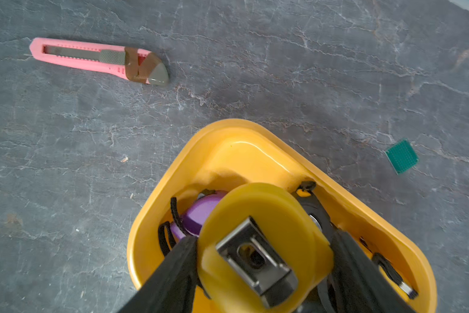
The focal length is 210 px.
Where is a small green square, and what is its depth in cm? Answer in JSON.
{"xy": [401, 156], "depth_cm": 24.0}
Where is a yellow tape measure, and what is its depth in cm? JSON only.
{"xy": [253, 211], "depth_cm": 9.0}
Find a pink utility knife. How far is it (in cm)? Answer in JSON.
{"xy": [101, 59], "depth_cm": 22.9}
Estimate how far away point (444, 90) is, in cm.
24.5
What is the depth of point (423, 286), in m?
0.17
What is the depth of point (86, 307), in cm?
23.0
